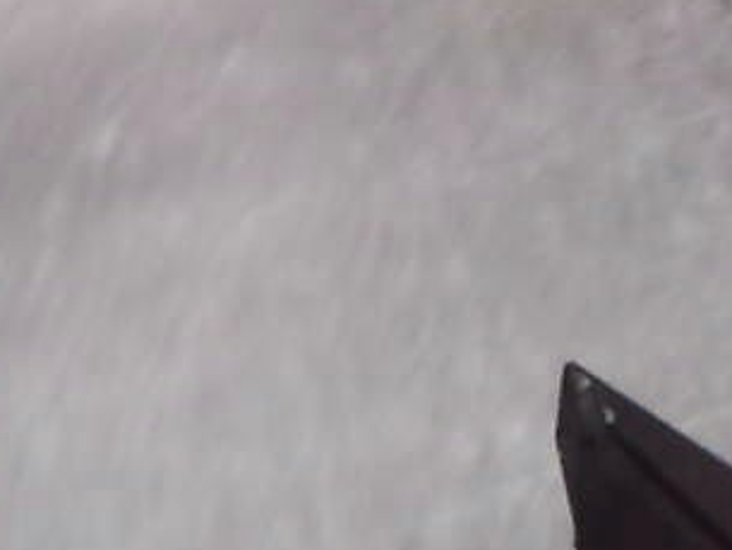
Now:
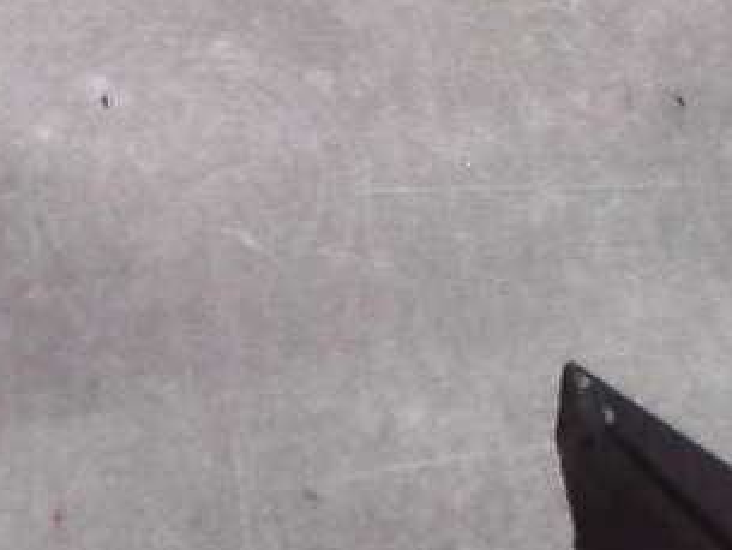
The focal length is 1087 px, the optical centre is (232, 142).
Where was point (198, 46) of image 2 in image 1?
[208, 69]
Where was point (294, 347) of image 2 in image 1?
[369, 388]
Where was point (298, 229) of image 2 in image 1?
[355, 253]
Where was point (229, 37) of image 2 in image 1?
[242, 48]
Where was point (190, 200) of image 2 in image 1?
[229, 251]
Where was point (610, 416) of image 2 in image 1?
on the gripper
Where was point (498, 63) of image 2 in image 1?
out of view
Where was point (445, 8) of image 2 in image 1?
out of view
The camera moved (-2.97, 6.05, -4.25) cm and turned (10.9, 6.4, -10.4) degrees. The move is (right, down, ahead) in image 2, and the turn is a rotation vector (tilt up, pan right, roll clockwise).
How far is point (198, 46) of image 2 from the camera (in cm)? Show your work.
Same point in image 1: (208, 69)
Lens distortion: small
Without the rotation = (208, 69) rotated by (-10.9, -6.4, 10.4) degrees = (80, 262)
Disparity in y = 262 − 46 = 216 px
Pixels from centre = 262 − 142 = 120 px
Depth = (focal length × move down − pixels from centre × move ahead) / disparity = (1087 × 6.05 − 120 × (-4.25)) / 216 = (6576.35 − (-510)) / 216 = 7086.35 / 216 = 32.8 cm
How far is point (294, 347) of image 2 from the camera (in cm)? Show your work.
Same point in image 1: (369, 388)
Lens distortion: small
Without the rotation = (369, 388) rotated by (-10.9, -6.4, 10.4) degrees = (183, 626)
Disparity in y = 626 − 347 = 279 px
Pixels from centre = 626 − 142 = 484 px
Depth = (focal length × move down − pixels from centre × move ahead) / disparity = (1087 × 6.05 − 484 × (-4.25)) / 279 = (6576.35 − (-2057)) / 279 = 8633.35 / 279 = 30.9 cm
